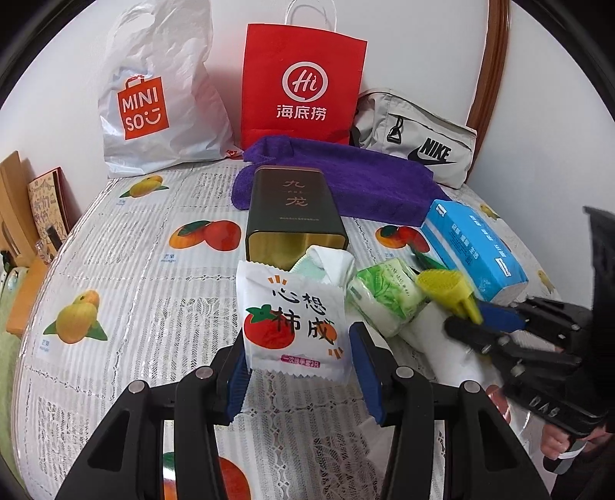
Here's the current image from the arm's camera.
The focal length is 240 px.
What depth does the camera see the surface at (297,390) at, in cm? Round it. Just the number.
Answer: 15
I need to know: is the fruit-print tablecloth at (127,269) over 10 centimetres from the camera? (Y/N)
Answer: Y.
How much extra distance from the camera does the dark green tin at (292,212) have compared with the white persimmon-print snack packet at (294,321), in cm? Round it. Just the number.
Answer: 8
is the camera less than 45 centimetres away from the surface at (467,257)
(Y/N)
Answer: Y.
